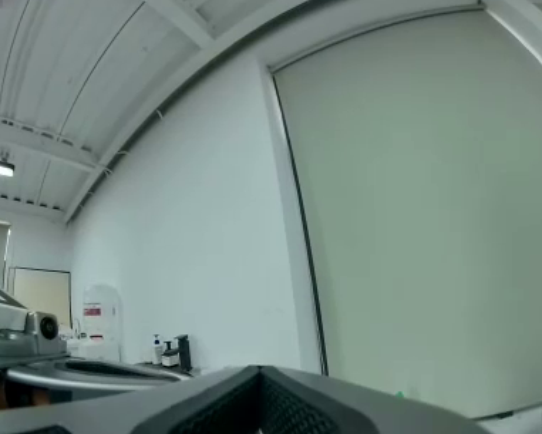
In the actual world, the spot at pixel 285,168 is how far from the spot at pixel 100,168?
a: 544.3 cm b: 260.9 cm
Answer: b
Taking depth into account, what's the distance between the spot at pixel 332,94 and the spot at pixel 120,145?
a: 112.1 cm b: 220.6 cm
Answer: b
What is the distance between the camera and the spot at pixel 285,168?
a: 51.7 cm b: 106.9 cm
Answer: b
